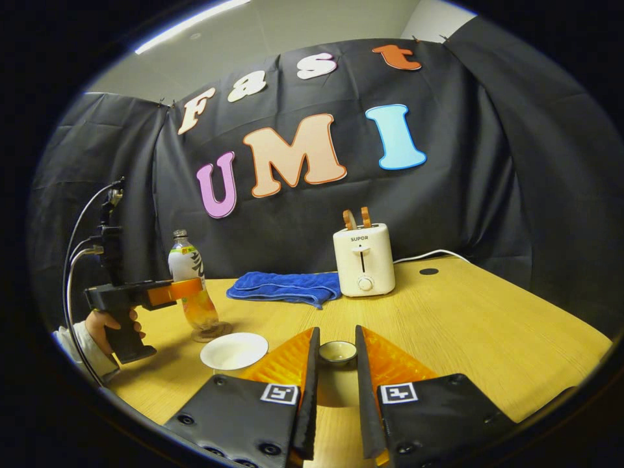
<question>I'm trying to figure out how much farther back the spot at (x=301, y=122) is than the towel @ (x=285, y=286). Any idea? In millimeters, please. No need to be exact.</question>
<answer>240 millimetres.</answer>
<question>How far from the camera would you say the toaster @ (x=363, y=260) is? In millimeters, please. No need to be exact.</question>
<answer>426 millimetres.</answer>
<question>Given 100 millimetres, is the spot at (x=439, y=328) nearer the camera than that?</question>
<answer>Nope.</answer>
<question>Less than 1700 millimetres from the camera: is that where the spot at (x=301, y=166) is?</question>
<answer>Yep.</answer>
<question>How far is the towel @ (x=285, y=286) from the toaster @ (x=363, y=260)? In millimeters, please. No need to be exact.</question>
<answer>225 millimetres.</answer>
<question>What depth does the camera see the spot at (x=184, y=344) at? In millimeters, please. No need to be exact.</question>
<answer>293 millimetres.</answer>
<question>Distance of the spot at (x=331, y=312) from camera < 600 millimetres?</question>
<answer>Yep.</answer>
